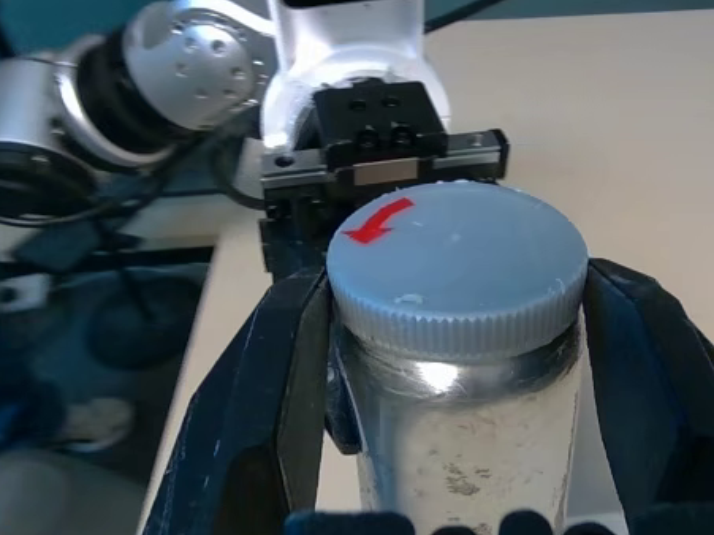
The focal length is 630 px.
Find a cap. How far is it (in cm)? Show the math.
Position in the image: (459, 269)
Edges: (328, 271), (586, 271)
Apparent size = 586 - 328 = 258 px
Real size ≈ 4.8 cm
Distance = focal length · real size / apparent size = 630 · 4.8 / 258 = 11.7 cm
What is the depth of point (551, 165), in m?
0.495
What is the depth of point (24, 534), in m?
0.453
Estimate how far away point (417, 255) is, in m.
0.123
